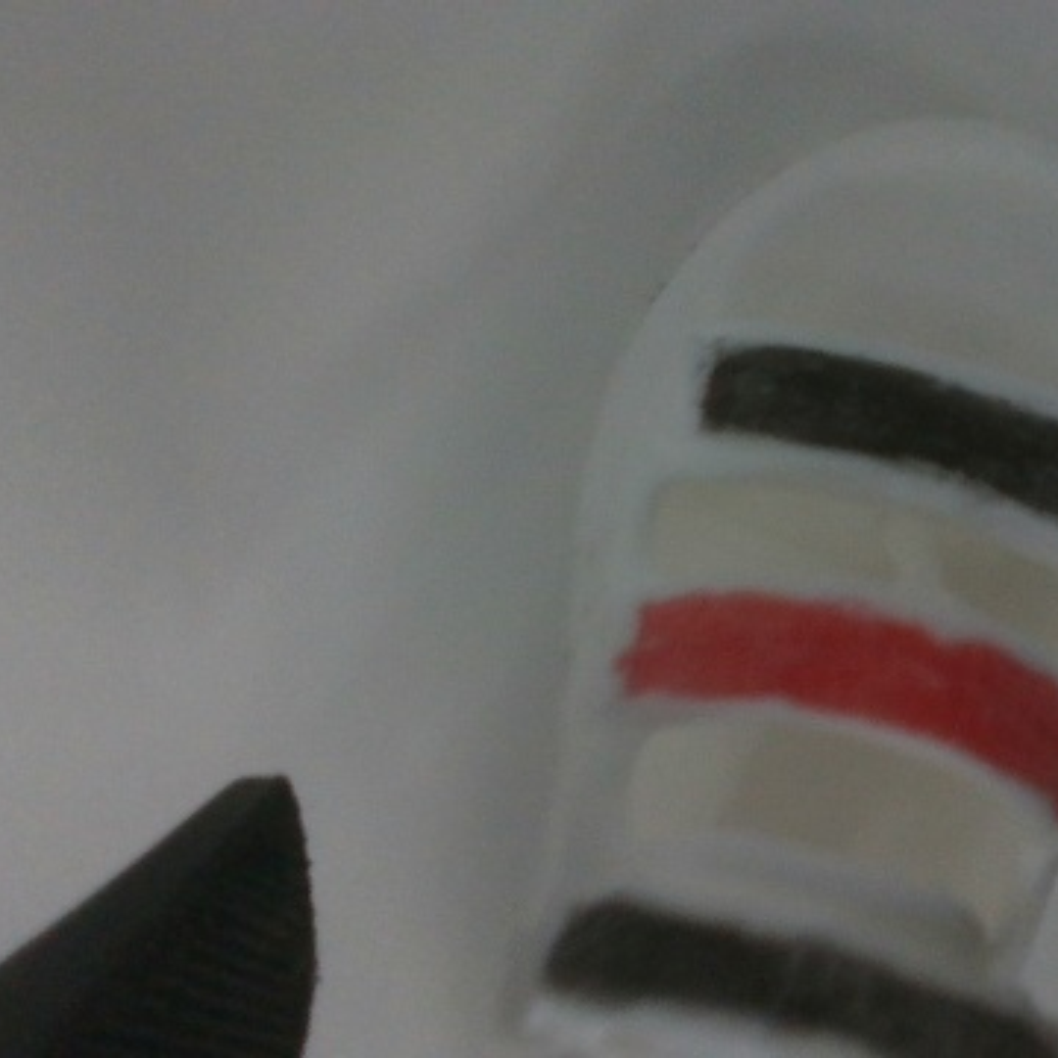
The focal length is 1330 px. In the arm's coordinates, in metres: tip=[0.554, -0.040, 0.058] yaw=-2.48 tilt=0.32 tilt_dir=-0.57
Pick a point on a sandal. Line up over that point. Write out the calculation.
Sandal: at (891, 621)
Where the gripper would land: (726, 855)
Error right in the picture ≈ 0.014 m
Error up in the picture ≈ 0.025 m
Picture right, in the arm's axes = (cos(yaw), sin(yaw)) = (cos(-2.48), sin(-2.48)) = (-0.789, -0.614)
Picture up, in the arm's axes = (-sin(yaw), cos(yaw)) = (0.614, -0.789)
Move = error right * picture right + error up * picture up = 0.014 * (-0.789, -0.614) + 0.025 * (0.614, -0.789) = (0.004, -0.028) m
Target = tip + move = (0.554, -0.040) + (0.004, -0.028) = (0.558, -0.068) m
Distance to move = sqrt(0.004^2 + (-0.028)^2) = 0.028 m
Lined up already (within 0.02 m)? 0.028 >= 0.02, so no
